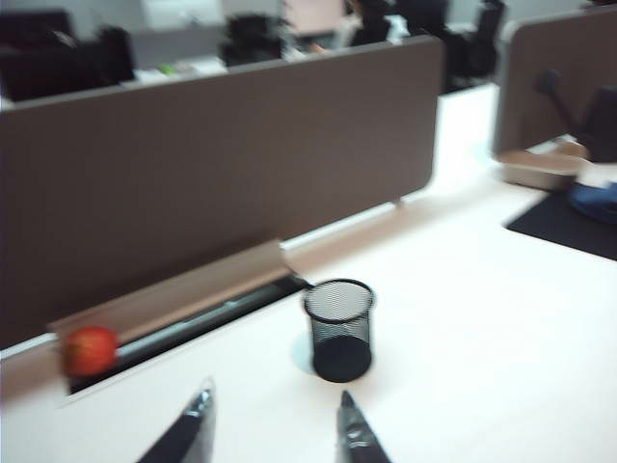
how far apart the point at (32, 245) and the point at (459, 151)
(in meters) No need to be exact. Roughly 1.07 m in a straight line.
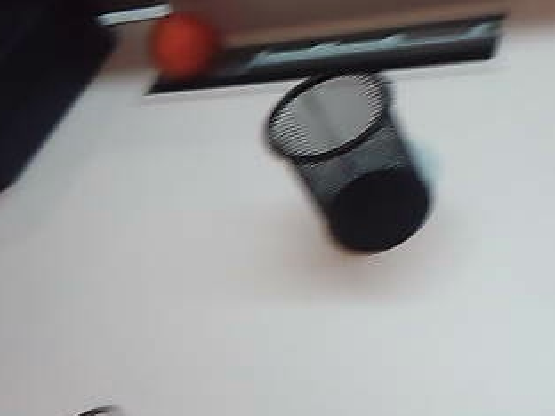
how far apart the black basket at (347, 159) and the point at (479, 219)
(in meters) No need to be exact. Roughly 0.11 m in a straight line.
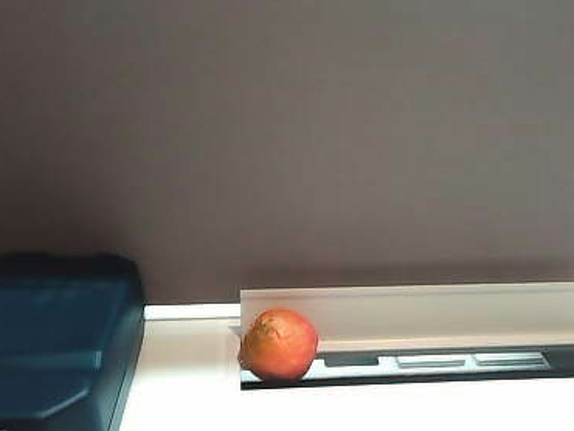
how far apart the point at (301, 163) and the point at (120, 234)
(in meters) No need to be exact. Roughly 0.19 m in a straight line.
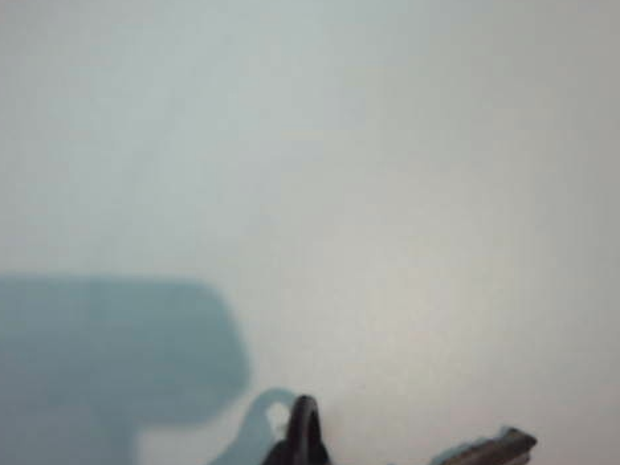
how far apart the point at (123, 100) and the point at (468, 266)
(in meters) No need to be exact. Roughly 0.08 m in a straight line.
